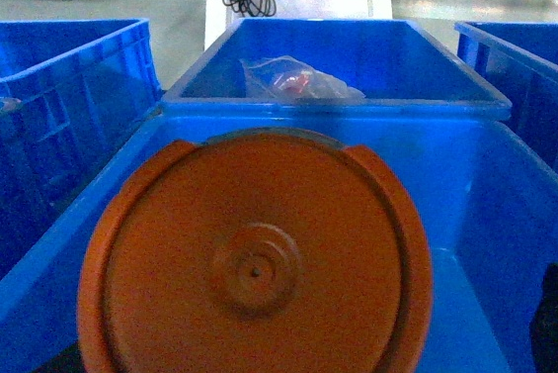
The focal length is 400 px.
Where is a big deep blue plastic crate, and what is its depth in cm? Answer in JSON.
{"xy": [376, 69], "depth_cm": 82.1}
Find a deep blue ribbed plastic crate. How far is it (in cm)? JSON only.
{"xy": [501, 218], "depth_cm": 34.8}
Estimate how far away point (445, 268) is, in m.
0.423
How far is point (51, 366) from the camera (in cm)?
7.1
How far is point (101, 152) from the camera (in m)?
0.606
